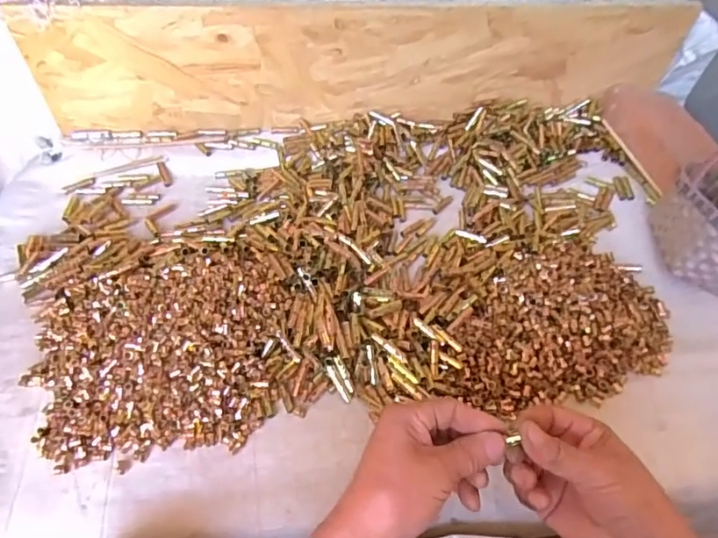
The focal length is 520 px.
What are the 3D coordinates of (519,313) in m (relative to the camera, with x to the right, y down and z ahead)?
(0.174, 0.049, 0.567)

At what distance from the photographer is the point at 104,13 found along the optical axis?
25.33 inches

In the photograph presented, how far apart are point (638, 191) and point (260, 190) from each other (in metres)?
0.52

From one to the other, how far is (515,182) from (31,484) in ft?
2.17

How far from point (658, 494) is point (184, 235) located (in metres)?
0.56

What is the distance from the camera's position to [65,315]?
575 mm

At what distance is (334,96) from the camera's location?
0.78 meters

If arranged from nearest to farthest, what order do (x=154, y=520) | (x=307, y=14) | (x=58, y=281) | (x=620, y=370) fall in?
(x=154, y=520) < (x=620, y=370) < (x=58, y=281) < (x=307, y=14)

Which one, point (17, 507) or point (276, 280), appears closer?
point (17, 507)

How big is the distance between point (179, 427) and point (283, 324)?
141mm

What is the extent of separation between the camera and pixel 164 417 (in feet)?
1.61

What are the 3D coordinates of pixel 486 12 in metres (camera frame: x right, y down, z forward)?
(0.169, -0.340, 0.697)

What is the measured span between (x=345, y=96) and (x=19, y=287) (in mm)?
495

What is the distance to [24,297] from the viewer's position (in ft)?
1.94

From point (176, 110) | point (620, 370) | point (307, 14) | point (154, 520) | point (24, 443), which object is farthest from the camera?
point (176, 110)

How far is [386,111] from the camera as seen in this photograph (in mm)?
795

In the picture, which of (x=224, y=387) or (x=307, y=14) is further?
(x=307, y=14)

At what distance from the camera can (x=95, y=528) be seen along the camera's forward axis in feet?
1.41

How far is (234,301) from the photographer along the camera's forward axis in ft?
1.78

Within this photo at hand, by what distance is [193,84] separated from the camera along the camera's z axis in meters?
0.73

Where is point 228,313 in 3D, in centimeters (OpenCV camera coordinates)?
(-13.2, 4.6, 52.9)

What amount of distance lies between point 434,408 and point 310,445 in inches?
6.71

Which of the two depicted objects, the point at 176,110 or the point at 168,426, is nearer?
the point at 168,426
